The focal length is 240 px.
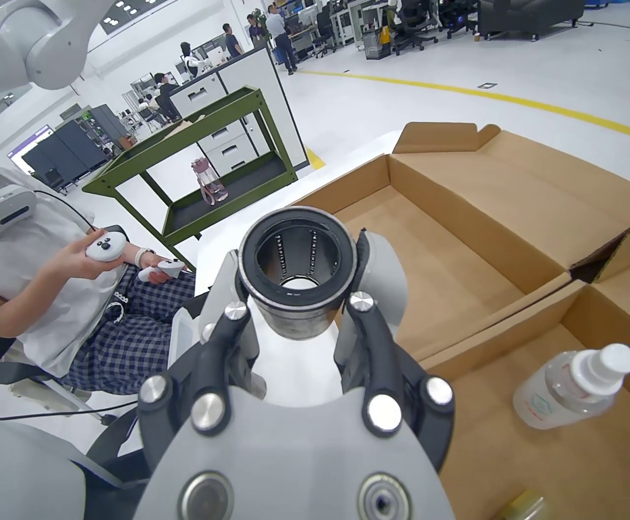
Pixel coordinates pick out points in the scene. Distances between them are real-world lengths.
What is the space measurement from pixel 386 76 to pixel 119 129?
16.956 ft

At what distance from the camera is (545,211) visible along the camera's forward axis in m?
0.255

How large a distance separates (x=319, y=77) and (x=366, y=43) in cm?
94.9

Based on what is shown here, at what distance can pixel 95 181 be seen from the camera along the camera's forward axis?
31.74 inches

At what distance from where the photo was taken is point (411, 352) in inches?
10.22

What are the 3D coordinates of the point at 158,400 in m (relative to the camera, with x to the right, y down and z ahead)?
(-0.042, 0.043, 0.065)

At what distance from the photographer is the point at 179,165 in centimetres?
335.5

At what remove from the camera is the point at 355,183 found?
0.438 metres

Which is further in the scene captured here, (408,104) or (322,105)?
(322,105)

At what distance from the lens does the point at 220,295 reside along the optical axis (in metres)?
0.099

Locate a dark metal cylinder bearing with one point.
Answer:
[297,275]

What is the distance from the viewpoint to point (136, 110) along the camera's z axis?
5063 millimetres

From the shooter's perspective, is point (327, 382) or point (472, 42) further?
point (472, 42)

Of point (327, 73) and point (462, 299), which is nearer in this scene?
point (462, 299)

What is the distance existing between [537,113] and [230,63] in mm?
2067

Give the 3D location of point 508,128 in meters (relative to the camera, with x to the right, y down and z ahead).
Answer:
(1.280, -0.768, 1.368)

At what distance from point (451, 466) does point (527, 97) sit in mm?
2372

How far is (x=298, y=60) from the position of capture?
5421 mm
